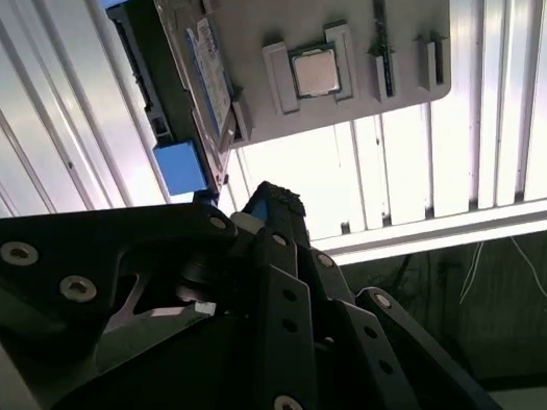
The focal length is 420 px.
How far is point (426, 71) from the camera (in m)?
0.304
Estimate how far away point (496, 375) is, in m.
1.710
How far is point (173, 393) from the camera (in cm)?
6.7
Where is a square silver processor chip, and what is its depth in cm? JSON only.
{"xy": [315, 68], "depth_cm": 31.3}
